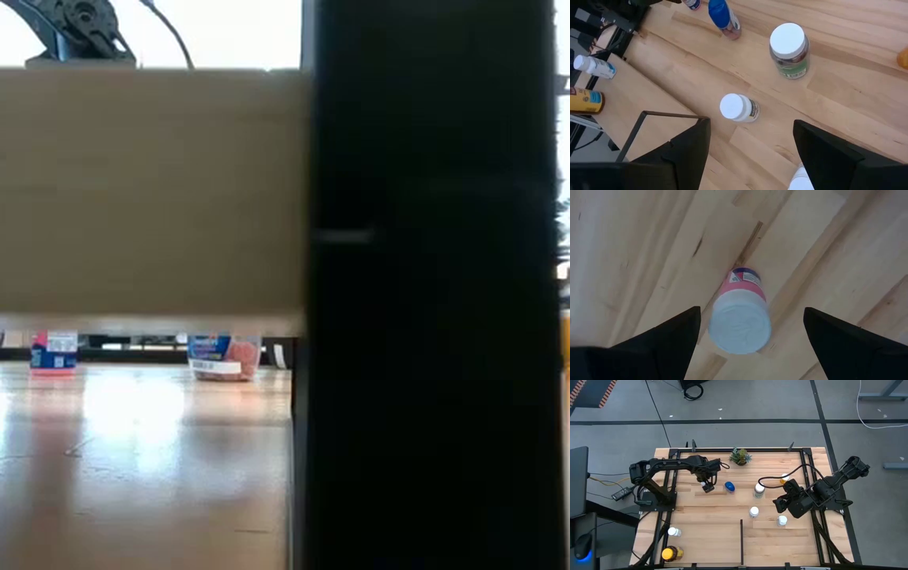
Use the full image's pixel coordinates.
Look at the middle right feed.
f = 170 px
Left/right offset of the pinkish white-capped bottle seen at (740, 321) with respect to the end effector? Reply in plain English. -> Compared with the fingertips, the pinkish white-capped bottle seen at (740, 321) sits off to the side by 1.0 cm to the left.
